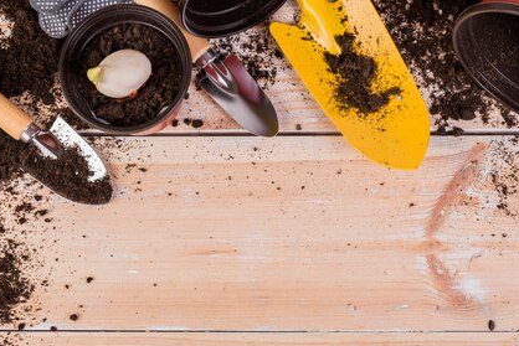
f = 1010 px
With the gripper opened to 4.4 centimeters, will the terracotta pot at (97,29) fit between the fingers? No
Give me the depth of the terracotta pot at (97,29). About 77.6 centimeters
